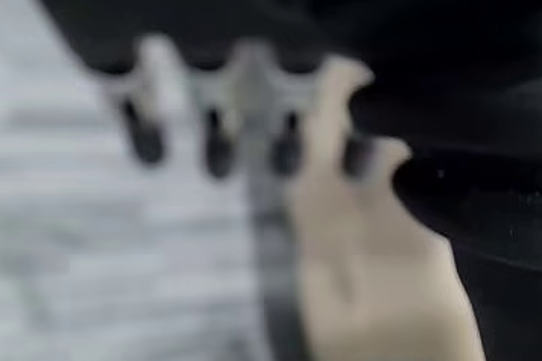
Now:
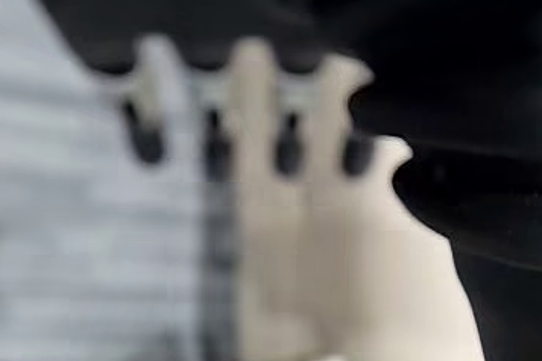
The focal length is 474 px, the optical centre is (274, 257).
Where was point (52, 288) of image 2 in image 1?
[119, 310]
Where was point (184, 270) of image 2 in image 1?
[242, 276]
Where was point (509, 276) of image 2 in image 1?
on the gripper
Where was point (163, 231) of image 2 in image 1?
[216, 238]
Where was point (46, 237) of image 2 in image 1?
[106, 260]
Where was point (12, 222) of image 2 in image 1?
[72, 249]
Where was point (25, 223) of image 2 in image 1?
[84, 249]
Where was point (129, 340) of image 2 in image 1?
[199, 352]
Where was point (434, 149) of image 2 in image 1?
on the gripper
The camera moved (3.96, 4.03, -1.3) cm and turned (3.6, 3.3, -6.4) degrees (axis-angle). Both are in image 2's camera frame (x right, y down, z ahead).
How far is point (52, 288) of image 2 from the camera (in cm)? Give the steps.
Same point in image 1: (119, 310)
Lens distortion: small
Without the rotation = (119, 310) rotated by (-3.6, -3.3, 6.4) degrees = (80, 322)
Parallax in y = 322 − 288 = 34 px
Pixels from centre = 322 − 257 = 65 px
Depth = (focal length × move down − pixels from centre × move ahead) / parallax = (474 × 4.03 − 65 × (-1.3)) / 34 = (1910.22 − (-84.5)) / 34 = 1994.72 / 34 = 58.7 cm
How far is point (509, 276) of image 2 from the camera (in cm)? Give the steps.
Same point in image 1: it moves with the camera, so can't triangulate
Depth by eye ≈ 8.2 cm
